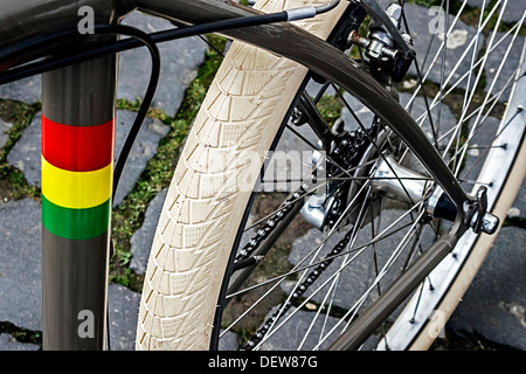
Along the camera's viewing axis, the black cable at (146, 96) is 54.8 cm out.
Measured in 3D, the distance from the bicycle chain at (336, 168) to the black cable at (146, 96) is 32.8 cm.
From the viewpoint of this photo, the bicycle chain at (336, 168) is 85.5 cm away.
